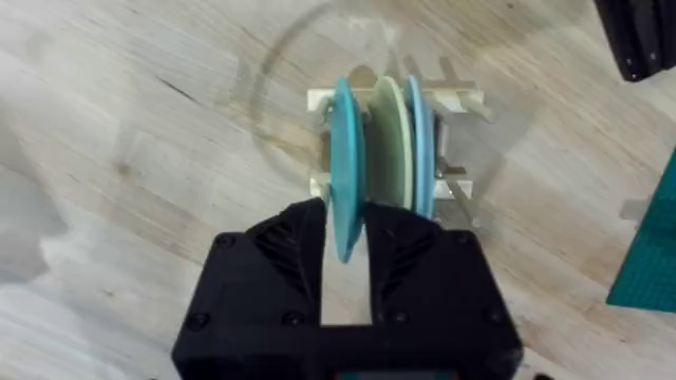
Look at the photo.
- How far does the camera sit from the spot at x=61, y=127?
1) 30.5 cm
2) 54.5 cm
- 1)
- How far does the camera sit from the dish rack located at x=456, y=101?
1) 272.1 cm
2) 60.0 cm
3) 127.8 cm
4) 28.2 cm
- 4)
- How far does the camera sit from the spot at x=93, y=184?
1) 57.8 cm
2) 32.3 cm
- 2)
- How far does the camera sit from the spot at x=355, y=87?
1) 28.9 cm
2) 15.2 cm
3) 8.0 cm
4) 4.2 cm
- 1)
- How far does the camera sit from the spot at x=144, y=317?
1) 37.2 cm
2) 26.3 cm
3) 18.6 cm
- 1)
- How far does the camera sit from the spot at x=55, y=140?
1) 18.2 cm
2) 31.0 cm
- 2)
